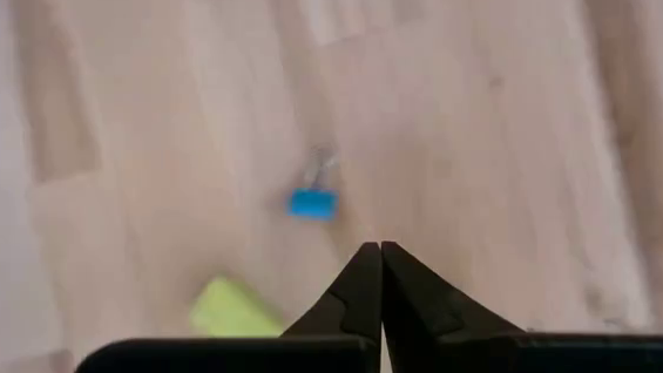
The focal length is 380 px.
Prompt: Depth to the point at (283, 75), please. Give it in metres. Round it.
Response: 0.13 metres

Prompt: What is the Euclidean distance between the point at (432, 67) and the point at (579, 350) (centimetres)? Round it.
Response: 11 centimetres

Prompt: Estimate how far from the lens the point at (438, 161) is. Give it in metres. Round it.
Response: 0.13 metres

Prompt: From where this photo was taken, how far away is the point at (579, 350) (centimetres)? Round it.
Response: 3 centimetres

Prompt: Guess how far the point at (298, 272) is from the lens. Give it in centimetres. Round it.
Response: 14 centimetres

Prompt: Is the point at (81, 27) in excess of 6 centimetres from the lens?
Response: yes

